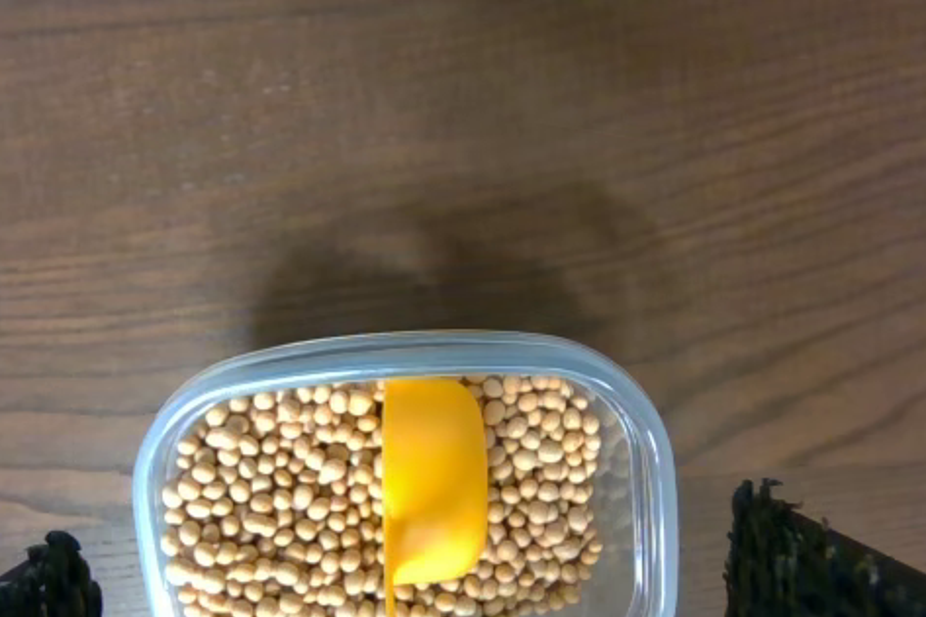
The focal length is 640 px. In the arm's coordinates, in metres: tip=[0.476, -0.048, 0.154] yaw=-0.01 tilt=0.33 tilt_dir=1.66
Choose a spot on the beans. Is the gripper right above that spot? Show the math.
Beans: pixel (278, 525)
Where the gripper would land: (400, 426)
Error right in the picture ≈ -0.039 m
Error up in the picture ≈ -0.032 m
Picture right, in the arm's axes = (cos(yaw), sin(yaw)) = (cos(-0.01), sin(-0.01)) = (1.000, -0.010)
Picture up, in the arm's axes = (-sin(yaw), cos(yaw)) = (0.010, 1.000)
Move = error right × picture right + error up × picture up = -0.039 × (1.000, -0.010) + (-0.032) × (0.010, 1.000) = (-0.039, -0.032) m
New position = tip + move = (0.476, -0.048) + (-0.039, -0.032) = (0.437, -0.080) m
Distance to move = √((-0.039)² + (-0.032)²) = 0.050 m
Lined up (within 0.02 m)? 0.050 ≥ 0.02, so no
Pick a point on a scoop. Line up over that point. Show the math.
Scoop: pixel (433, 476)
Where the gripper would land: (400, 426)
Error right in the picture ≈ 0.010 m
Error up in the picture ≈ -0.016 m
Picture right, in the arm's axes = (cos(yaw), sin(yaw)) = (cos(-0.01), sin(-0.01)) = (1.000, -0.010)
Picture up, in the arm's axes = (-sin(yaw), cos(yaw)) = (0.010, 1.000)
Move = error right × picture right + error up × picture up = 0.010 × (1.000, -0.010) + (-0.016) × (0.010, 1.000) = (0.010, -0.016) m
New position = tip + move = (0.476, -0.048) + (0.010, -0.016) = (0.486, -0.064) m
Distance to move = √(0.010² + (-0.016)²) = 0.019 m
Lined up before the move (within 0.02 m)? 0.019 < 0.02, so yes
